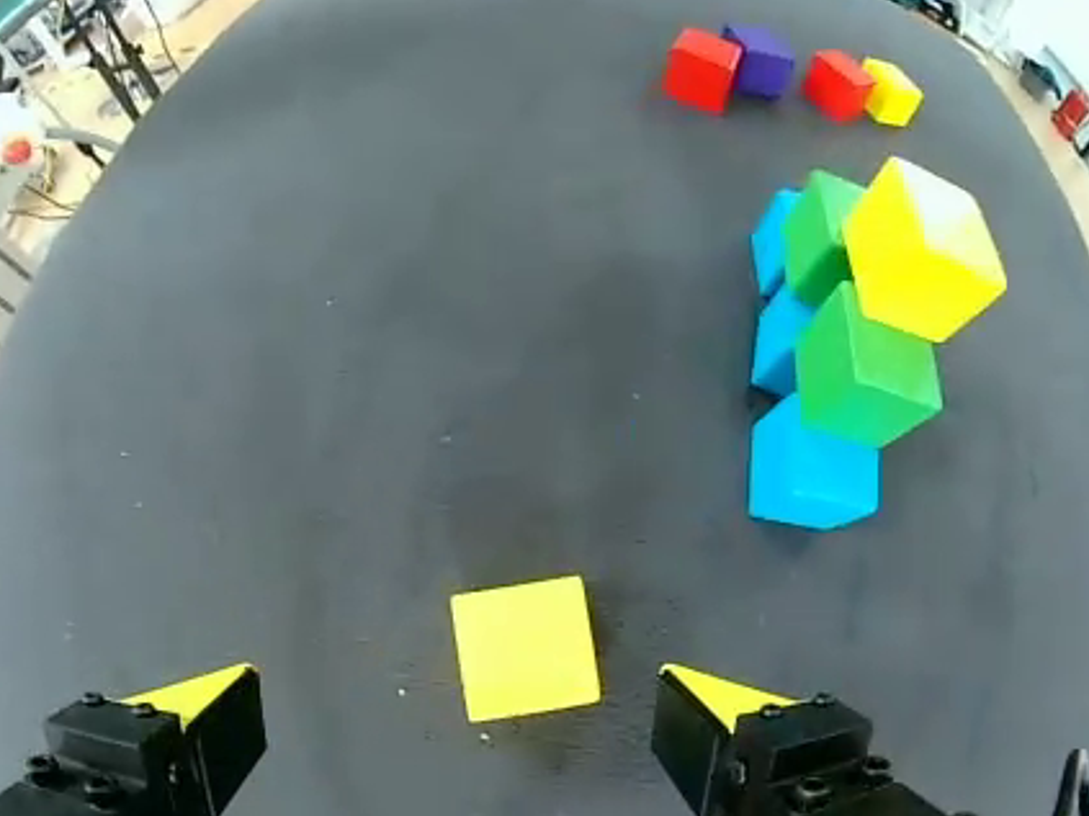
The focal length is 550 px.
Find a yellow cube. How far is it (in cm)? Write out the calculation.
Location: (526, 655)
Edge pixels: (458, 659), (590, 639)
Span in the image = √((590 - 458)² + (659 - 639)²) = 134 px
Actual span ≈ 2.9 cm
Depth = focal length · actual span / span in the image = 550 · 2.9 / 134 = 11.9 cm
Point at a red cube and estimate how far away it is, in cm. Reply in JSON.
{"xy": [704, 63], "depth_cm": 17.3}
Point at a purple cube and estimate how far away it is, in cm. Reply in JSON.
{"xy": [765, 63], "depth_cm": 17.9}
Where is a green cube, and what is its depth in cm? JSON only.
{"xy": [868, 387], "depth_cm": 9.9}
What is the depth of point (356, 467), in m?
0.160
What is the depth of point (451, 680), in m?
0.143
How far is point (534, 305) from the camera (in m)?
0.171
